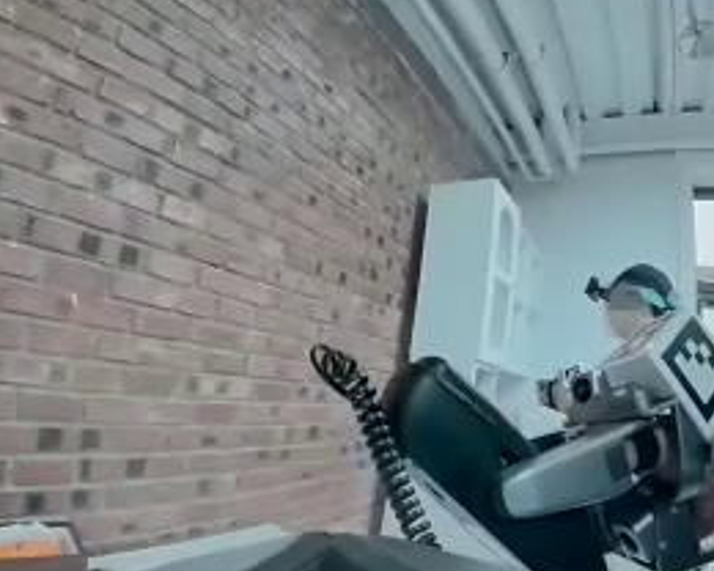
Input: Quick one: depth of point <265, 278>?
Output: The depth of point <265, 278> is 40.0 inches.
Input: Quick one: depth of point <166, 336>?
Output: The depth of point <166, 336> is 31.0 inches.
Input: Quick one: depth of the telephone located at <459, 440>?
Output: The depth of the telephone located at <459, 440> is 8.0 inches.
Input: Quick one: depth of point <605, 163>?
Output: The depth of point <605, 163> is 99.7 inches.
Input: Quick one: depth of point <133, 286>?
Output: The depth of point <133, 286> is 28.8 inches.
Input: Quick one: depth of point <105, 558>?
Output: The depth of point <105, 558> is 23.9 inches.
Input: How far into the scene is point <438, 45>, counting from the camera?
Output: From where the picture was taken, point <438, 45> is about 68.3 inches away.
